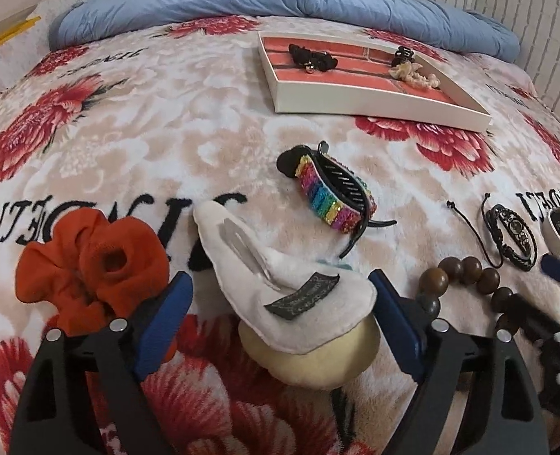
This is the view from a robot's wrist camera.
**Question:** What's the depth of the surface at column 369, row 21 in this frame?
**Answer:** 60.3 cm

**Question:** What's the depth of the surface at column 348, row 17 in this frame?
**Answer:** 59.9 cm

**Question:** What's the depth of the surface at column 277, row 371 in this frame?
**Answer:** 8.7 cm

